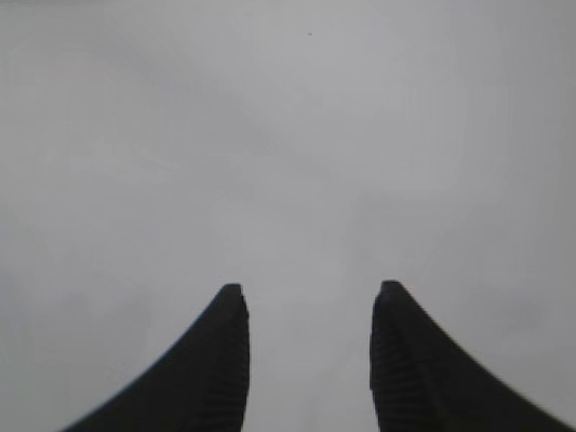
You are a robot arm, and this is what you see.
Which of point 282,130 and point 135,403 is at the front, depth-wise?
point 135,403
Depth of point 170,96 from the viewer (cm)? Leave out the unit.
30.3
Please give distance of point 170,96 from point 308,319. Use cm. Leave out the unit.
15.9
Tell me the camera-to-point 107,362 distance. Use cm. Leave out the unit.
32.0
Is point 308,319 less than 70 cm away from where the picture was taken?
Yes.
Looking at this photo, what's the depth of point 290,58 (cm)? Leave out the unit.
31.1
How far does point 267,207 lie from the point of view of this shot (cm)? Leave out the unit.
32.3
